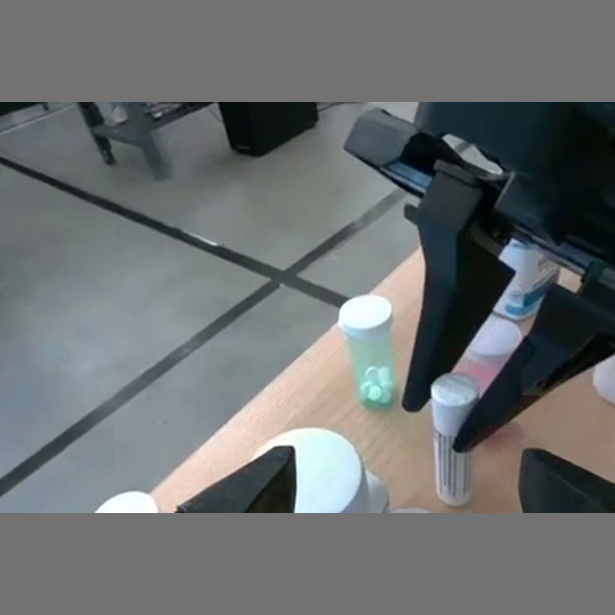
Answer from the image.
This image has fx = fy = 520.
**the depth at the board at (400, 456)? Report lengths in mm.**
It's about 265mm away.

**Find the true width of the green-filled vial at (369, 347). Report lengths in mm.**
About 23mm, judging by the image.

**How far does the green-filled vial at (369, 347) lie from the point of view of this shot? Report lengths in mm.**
About 262mm from the camera.

